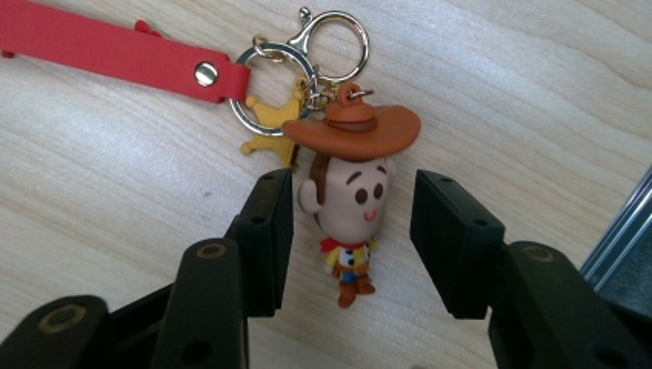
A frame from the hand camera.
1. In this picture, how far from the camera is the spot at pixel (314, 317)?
0.13 meters
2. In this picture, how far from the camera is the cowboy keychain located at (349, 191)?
0.08 meters
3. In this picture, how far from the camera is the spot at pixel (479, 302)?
0.08 meters
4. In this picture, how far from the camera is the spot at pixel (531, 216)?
0.13 meters
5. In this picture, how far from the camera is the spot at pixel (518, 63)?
0.12 meters
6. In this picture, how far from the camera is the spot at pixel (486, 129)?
0.12 meters
